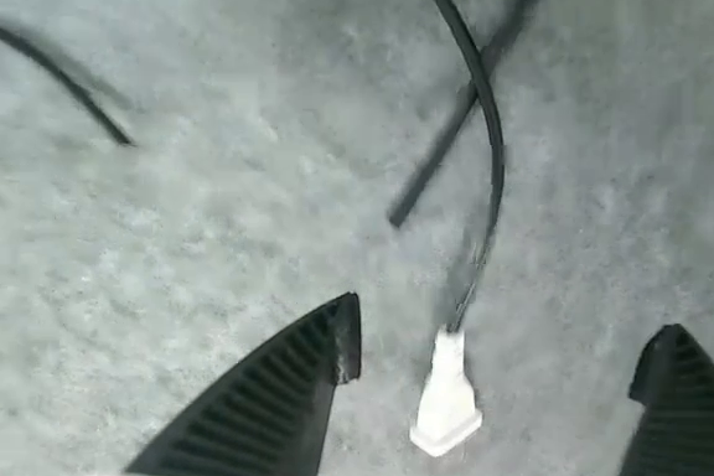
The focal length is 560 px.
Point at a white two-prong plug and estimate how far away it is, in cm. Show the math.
Pixel: (445, 407)
Edges: (424, 386), (475, 401)
Span in pixels = √((475 - 424)² + (401 - 386)²) = 53 px
Real span ≈ 1.9 cm
Depth = focal length × real span / span in pixels = 560 × 1.9 / 53 = 20.1 cm
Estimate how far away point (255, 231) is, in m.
0.19
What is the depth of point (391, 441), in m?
0.21
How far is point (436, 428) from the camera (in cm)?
20.3
